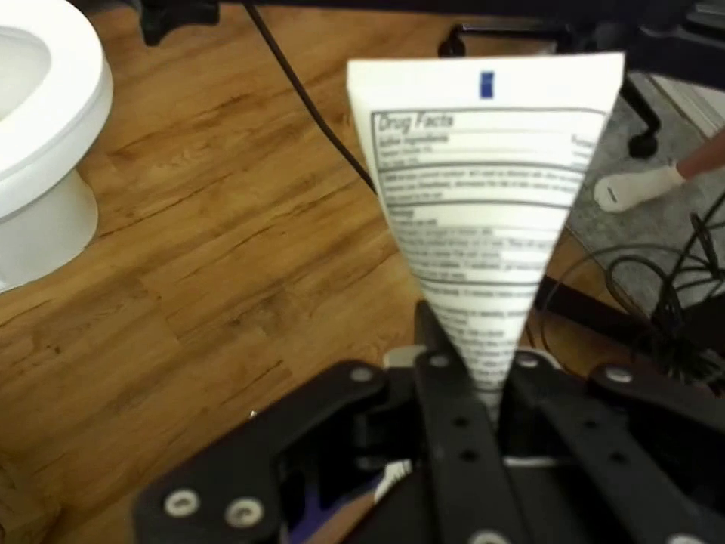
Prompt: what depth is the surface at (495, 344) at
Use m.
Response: ~0.126 m

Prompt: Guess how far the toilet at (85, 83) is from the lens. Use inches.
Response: ~31.8 in

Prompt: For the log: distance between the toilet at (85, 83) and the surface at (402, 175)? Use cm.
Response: ~83.8 cm

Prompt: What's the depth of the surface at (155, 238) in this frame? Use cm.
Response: ~122.4 cm

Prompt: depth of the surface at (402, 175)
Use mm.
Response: ~124 mm

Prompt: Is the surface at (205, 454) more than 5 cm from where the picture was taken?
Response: Yes

